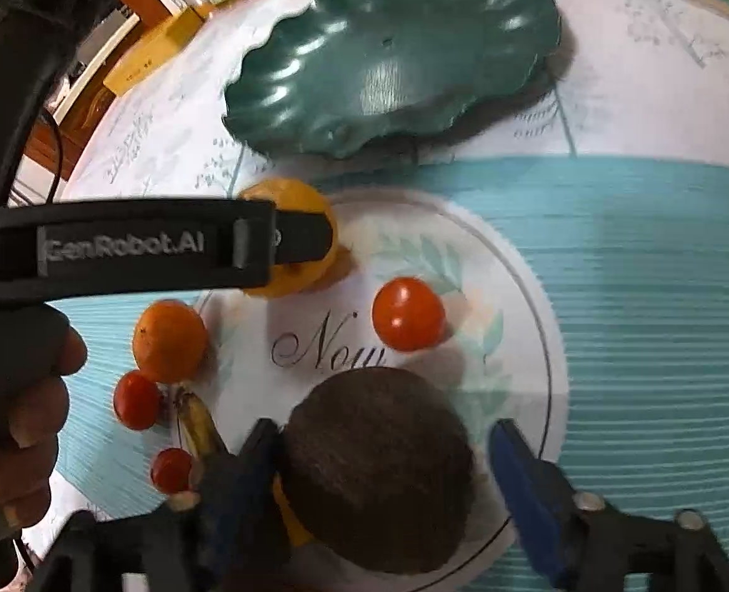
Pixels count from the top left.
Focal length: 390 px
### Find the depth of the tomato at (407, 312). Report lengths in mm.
Somewhere near 137mm.

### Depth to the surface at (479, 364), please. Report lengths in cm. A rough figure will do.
About 14cm from the camera.

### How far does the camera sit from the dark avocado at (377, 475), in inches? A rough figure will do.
Close to 4in.

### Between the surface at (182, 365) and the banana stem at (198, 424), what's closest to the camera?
I'd say the banana stem at (198, 424).

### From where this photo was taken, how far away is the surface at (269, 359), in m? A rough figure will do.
Maybe 0.18m.

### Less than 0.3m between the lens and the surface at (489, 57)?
yes

